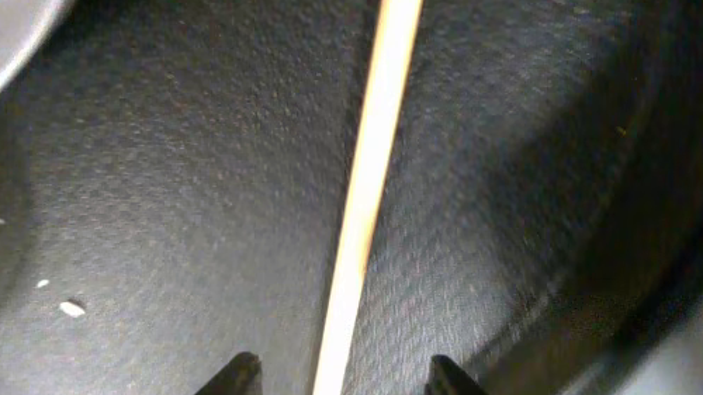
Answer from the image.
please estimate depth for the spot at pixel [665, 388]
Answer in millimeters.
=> about 106 millimeters
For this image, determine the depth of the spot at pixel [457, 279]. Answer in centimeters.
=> about 11.5 centimeters
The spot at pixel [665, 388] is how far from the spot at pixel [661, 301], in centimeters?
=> about 2.3 centimeters
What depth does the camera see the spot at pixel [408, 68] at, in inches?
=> about 3.8 inches
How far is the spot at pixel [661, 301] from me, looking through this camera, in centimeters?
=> about 10.0 centimeters
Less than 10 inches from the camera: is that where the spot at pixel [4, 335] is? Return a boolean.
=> true
